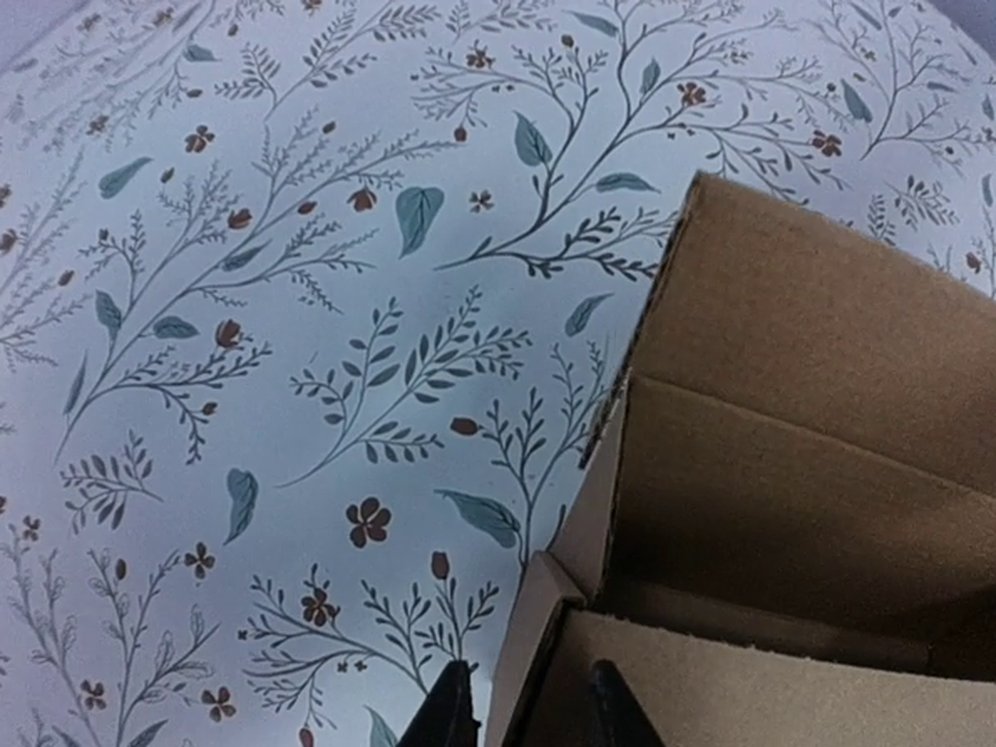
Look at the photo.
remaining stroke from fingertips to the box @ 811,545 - 2.3 inches.
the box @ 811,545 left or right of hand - Right.
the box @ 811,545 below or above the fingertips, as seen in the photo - Above.
